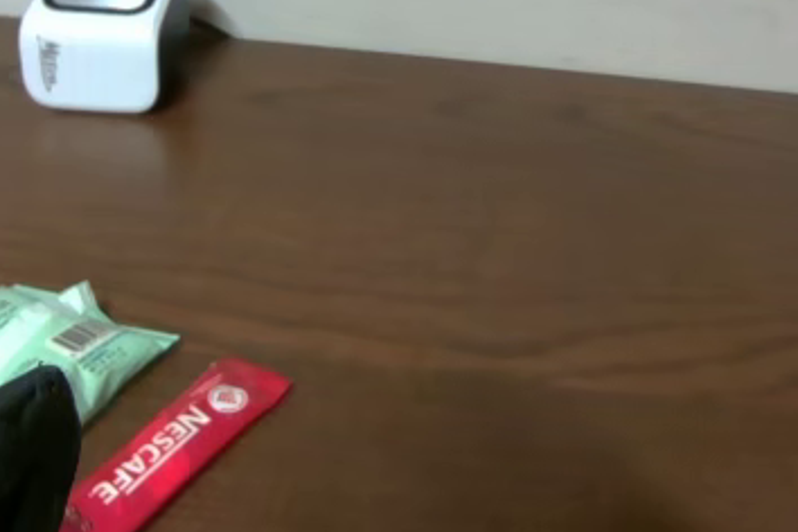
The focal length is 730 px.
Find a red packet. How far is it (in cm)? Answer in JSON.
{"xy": [118, 499], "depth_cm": 24.6}
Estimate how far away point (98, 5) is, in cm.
48.0
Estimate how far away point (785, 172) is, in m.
0.497
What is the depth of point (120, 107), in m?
0.480
